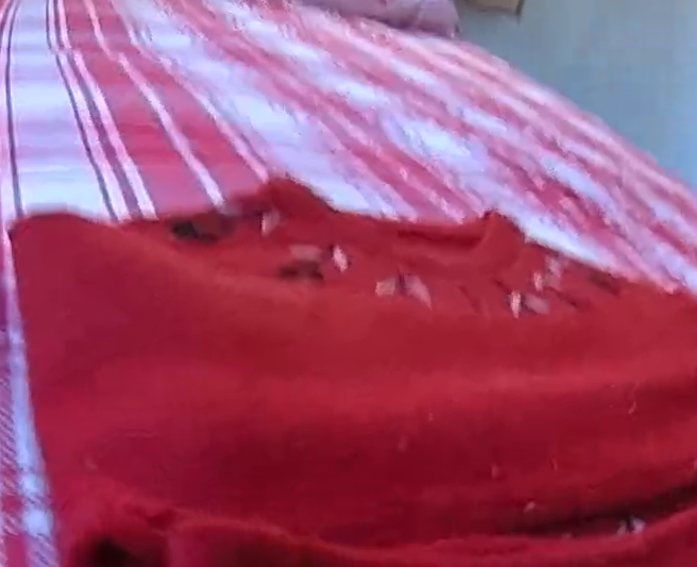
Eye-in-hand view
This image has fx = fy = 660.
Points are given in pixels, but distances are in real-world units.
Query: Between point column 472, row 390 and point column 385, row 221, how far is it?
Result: Between point column 385, row 221 and point column 472, row 390, the distance is 16.8 centimetres.
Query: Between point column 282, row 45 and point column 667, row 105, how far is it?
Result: Between point column 667, row 105 and point column 282, row 45, the distance is 161.6 centimetres.
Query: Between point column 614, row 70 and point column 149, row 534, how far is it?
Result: Between point column 149, row 534 and point column 614, row 70, the distance is 237.1 centimetres.
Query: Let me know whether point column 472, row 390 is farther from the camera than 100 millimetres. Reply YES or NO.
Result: YES.
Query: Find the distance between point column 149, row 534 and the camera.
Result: Point column 149, row 534 lies at roughly 13.4 centimetres from the camera.
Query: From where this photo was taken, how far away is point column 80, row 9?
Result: The estimated depth of point column 80, row 9 from the camera is 82.3 centimetres.
